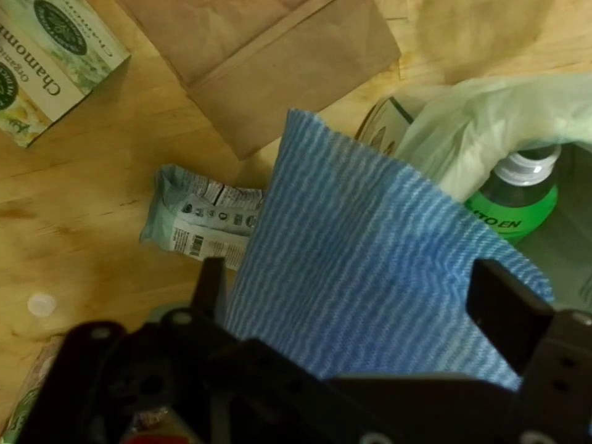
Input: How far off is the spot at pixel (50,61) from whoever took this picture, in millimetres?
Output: around 266 millimeters
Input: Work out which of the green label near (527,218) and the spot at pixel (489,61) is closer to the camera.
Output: the green label near (527,218)
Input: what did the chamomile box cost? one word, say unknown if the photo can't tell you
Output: Unknown
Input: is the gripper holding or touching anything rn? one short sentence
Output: A blue striped cloth is between the fingers, but I can't tell if they're actually gripping it.
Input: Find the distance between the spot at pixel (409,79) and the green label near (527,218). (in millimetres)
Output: around 181 millimeters
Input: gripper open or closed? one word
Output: Open
